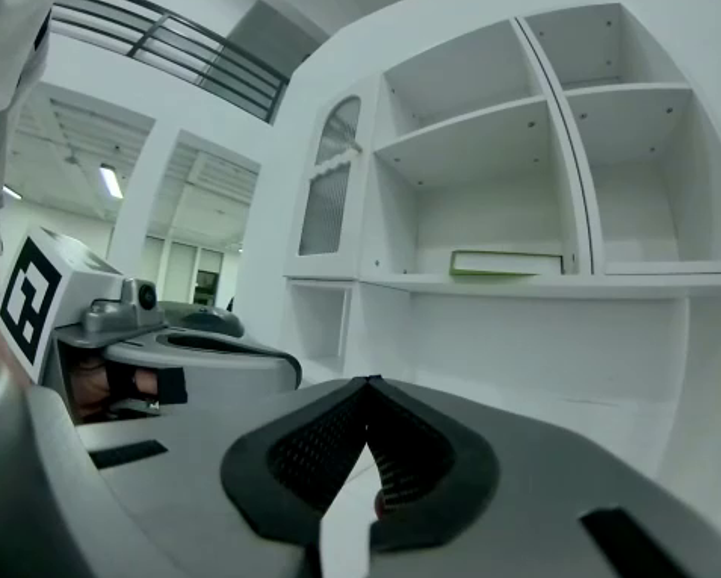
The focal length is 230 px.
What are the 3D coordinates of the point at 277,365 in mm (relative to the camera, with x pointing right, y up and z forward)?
(-49, -46, 133)

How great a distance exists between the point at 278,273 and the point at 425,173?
3.075 ft

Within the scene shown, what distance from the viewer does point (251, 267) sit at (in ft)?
4.951

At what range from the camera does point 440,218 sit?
0.583 m

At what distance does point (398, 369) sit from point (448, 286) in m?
0.314

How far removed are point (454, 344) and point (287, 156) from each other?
1.506m

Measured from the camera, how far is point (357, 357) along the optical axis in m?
0.482

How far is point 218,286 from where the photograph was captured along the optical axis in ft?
13.591

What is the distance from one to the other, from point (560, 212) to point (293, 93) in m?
2.261

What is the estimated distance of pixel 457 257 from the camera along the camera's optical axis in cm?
29.9

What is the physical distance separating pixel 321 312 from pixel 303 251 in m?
0.216

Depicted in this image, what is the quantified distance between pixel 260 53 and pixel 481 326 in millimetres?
3392

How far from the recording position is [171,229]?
326.3cm

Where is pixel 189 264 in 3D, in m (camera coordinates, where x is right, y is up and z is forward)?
(-3.394, 0.401, 3.961)

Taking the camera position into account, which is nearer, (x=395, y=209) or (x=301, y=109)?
(x=395, y=209)

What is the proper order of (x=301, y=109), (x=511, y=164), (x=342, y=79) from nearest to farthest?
(x=511, y=164)
(x=342, y=79)
(x=301, y=109)

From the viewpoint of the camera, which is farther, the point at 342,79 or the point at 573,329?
the point at 342,79

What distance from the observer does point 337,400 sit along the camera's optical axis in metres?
0.091

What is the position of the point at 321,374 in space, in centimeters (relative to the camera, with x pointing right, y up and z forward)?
(-9.6, -20.9, 55.0)

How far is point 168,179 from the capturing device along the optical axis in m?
2.060

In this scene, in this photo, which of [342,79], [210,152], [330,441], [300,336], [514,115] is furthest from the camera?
[210,152]

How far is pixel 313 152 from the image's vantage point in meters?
0.631

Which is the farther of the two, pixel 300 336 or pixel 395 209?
pixel 300 336
